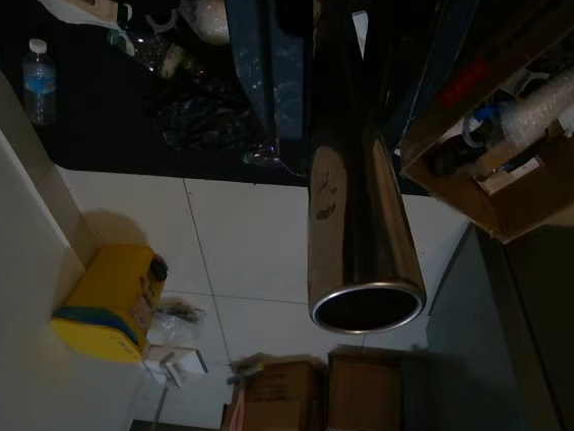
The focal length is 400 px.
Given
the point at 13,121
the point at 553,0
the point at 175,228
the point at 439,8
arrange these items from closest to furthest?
the point at 439,8, the point at 553,0, the point at 13,121, the point at 175,228

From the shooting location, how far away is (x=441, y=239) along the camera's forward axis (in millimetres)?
940

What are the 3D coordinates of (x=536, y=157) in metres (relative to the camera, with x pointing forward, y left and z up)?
(0.687, -0.435, 0.102)

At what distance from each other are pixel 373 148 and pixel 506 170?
0.744 metres

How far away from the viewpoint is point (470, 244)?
33.92 inches

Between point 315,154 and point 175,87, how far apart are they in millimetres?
631

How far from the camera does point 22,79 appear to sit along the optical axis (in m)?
0.760

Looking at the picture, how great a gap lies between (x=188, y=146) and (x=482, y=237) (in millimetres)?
616

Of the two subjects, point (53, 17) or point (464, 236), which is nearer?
point (53, 17)

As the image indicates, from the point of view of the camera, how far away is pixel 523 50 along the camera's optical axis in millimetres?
492

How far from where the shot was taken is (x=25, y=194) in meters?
0.862

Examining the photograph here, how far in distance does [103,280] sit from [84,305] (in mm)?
77

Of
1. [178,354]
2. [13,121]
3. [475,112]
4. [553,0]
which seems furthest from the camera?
[178,354]

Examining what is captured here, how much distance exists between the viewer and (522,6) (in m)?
0.551

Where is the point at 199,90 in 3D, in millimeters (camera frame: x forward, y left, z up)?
(634, 137, 195)

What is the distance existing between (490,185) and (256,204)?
491 millimetres

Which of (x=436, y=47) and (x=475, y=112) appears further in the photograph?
(x=475, y=112)

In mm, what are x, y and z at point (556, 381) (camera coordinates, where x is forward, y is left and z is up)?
(623, -427, -264)

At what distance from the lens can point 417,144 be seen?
2.040ft

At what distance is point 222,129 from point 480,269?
0.573m

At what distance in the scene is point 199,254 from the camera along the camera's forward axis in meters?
1.088

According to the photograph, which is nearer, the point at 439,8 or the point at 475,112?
the point at 439,8

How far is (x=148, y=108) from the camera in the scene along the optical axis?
66.2 centimetres
